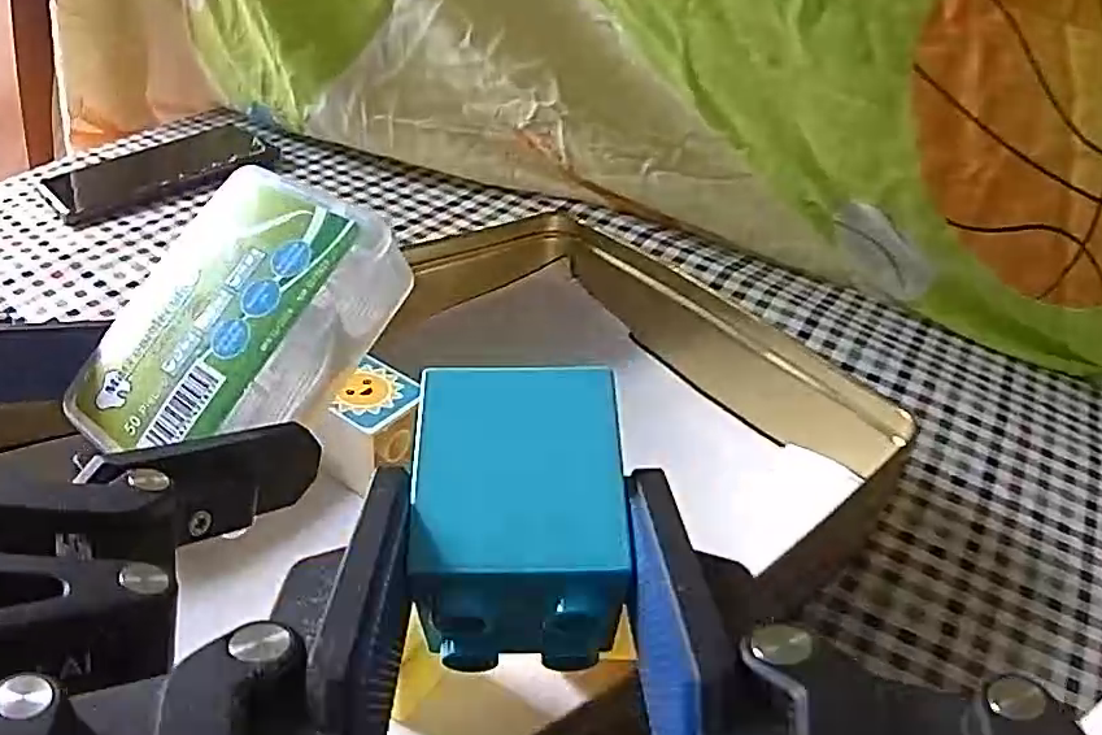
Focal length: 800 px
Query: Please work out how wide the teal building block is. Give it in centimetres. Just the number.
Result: 3.0
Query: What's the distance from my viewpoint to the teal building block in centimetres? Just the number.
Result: 10.5
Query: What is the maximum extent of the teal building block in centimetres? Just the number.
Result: 4.4
